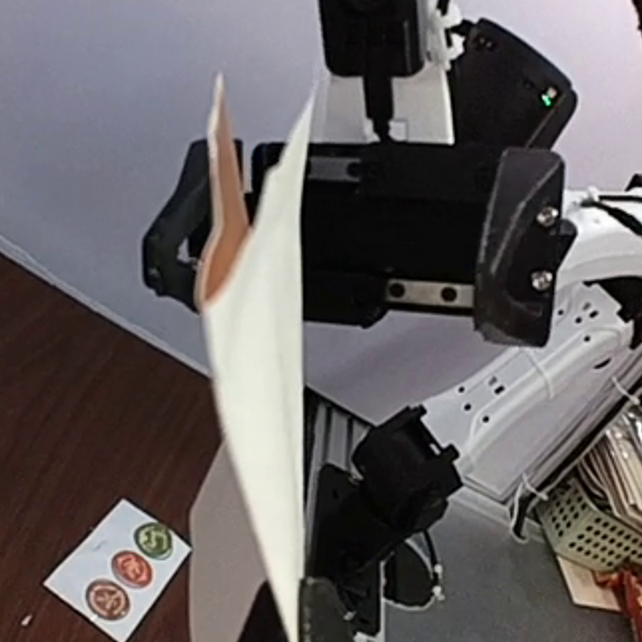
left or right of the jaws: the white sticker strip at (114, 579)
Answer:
left
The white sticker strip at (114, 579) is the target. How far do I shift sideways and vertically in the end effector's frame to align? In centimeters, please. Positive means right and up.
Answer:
(-12.7, -29.4)
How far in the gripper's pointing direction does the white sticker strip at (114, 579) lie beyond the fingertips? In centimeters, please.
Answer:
23.3
